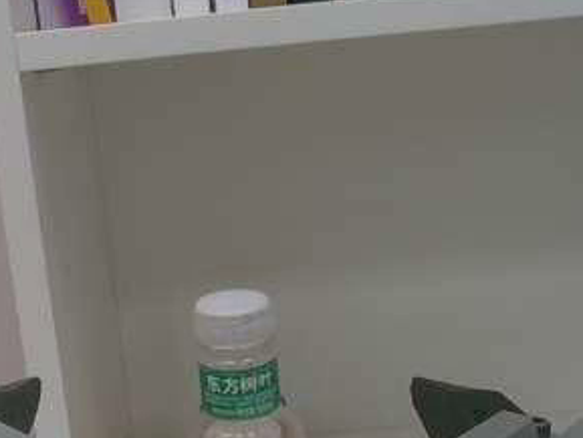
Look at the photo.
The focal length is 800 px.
The estimated depth of point (436, 281) from the camera is 66.8 centimetres.
Of the two, point (162, 392) and point (146, 17), the farther is point (162, 392).
Seen from the camera, point (345, 29) lies at a depth of 37.9 centimetres.
Point (204, 170) sits 62.6 centimetres from the camera.
The camera's distance to point (315, 51) comes out to 61.5 centimetres.
Point (364, 223) sits 65.0 centimetres from the camera.
